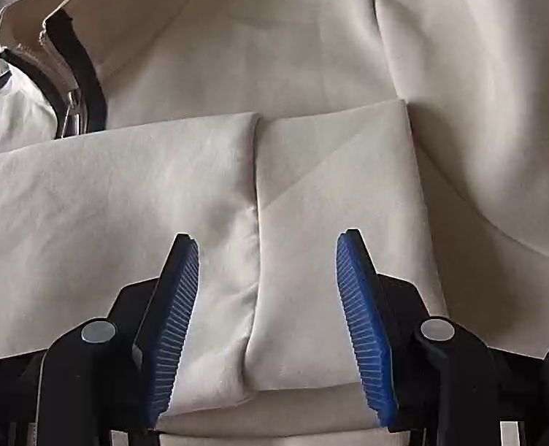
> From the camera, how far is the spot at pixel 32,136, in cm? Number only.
27.5
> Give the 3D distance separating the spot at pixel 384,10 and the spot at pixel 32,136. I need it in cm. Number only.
24.0
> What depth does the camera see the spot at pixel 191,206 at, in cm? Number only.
19.2
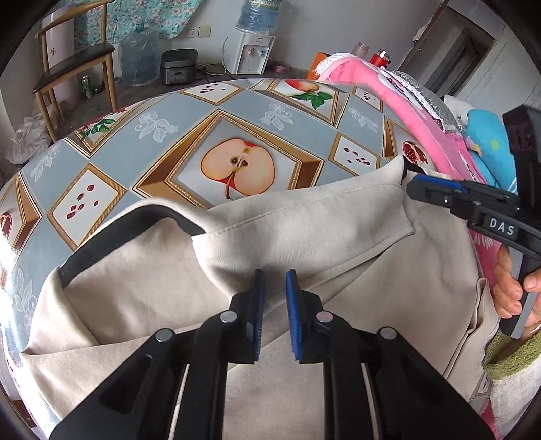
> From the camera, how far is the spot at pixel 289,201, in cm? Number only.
13.5
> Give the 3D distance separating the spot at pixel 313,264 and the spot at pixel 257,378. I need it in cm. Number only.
7.9
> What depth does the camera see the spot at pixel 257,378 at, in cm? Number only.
8.8
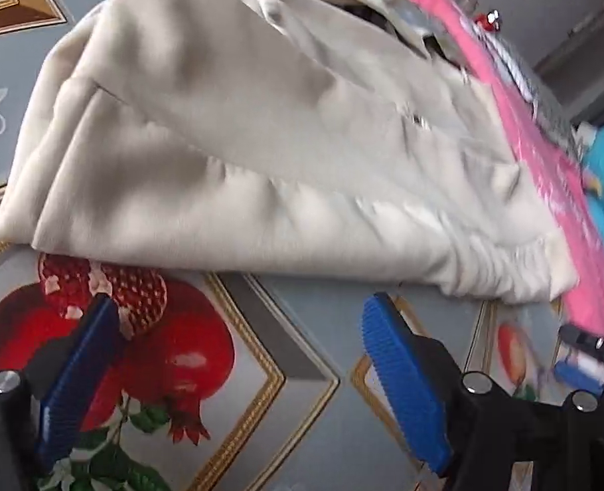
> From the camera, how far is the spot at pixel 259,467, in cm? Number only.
12.8
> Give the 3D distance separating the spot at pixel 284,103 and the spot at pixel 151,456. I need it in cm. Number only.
17.1
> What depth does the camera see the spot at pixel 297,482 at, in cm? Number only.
13.5
